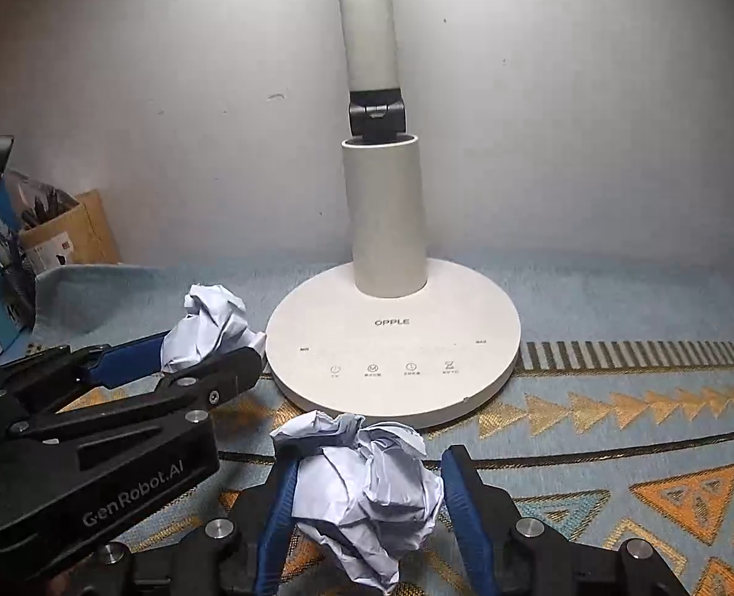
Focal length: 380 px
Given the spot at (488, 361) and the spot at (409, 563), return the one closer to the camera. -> the spot at (409, 563)
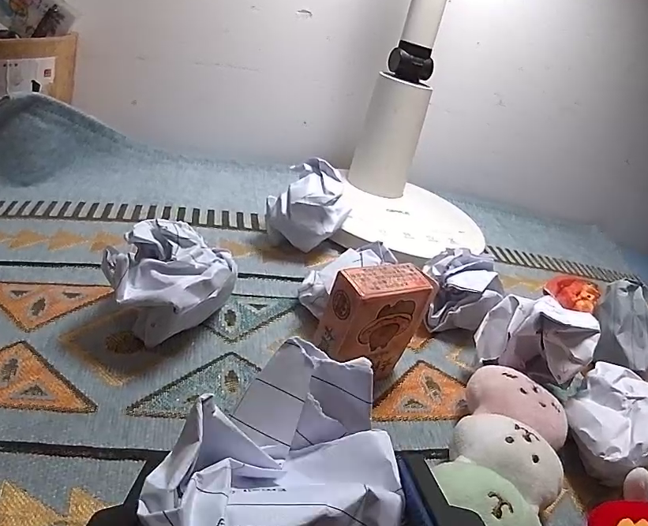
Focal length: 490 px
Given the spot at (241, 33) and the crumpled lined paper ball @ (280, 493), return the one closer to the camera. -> the crumpled lined paper ball @ (280, 493)
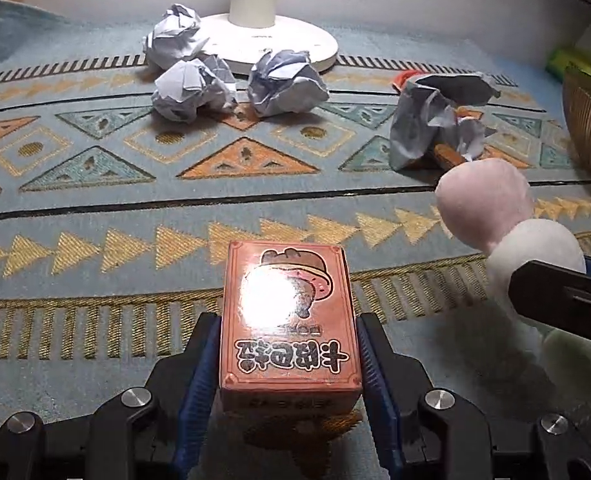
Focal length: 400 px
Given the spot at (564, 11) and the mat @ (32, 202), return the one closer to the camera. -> the mat @ (32, 202)
